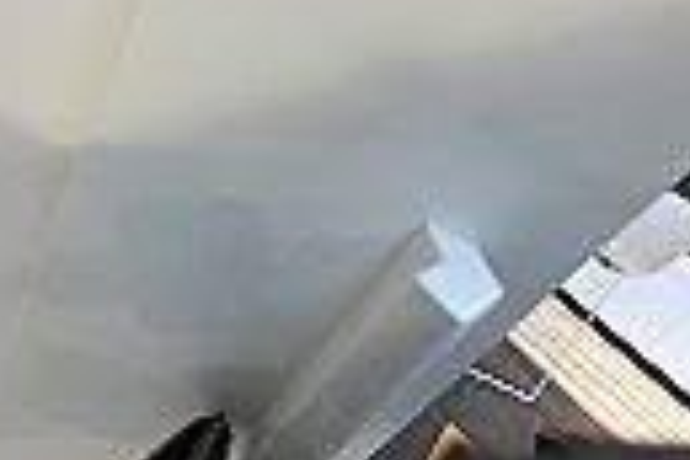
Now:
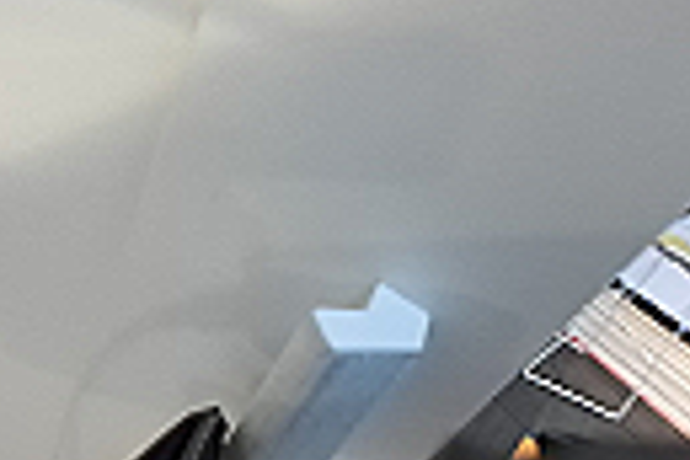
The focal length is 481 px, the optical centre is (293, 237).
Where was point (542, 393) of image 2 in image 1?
[470, 384]
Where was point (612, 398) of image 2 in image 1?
[527, 382]
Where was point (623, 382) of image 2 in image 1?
[536, 366]
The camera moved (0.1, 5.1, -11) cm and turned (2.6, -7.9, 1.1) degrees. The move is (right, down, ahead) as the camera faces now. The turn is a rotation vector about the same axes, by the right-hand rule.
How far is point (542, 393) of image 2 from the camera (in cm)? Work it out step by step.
In image 1: (470, 384)
Lens distortion: small
With the camera's turn undone = (470, 384) rotated by (-2.6, 7.9, -1.1) degrees = (557, 414)
Shift in y = 414 - 393 = 21 px
Pixels from centre = 414 - 237 = 177 px
Depth = (focal length * move down - pixels from centre * move ahead) / shift = (481 * 5.1 - 177 * (-11)) / 21 = (2453.1 - (-1947)) / 21 = 4400.1 / 21 = 209.5 cm
